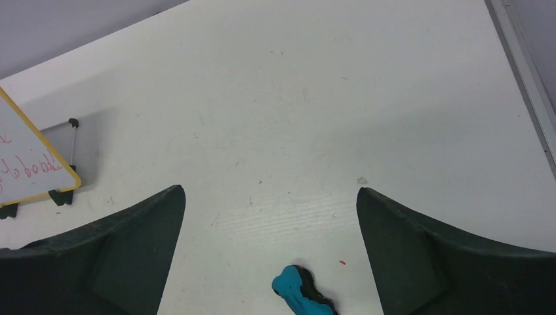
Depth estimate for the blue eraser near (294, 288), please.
Its depth is about 31.1 cm.
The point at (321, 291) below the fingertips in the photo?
Yes.
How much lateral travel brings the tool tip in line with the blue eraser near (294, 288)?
2.4 cm right or so.
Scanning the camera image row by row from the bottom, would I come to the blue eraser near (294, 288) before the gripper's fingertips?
Yes.
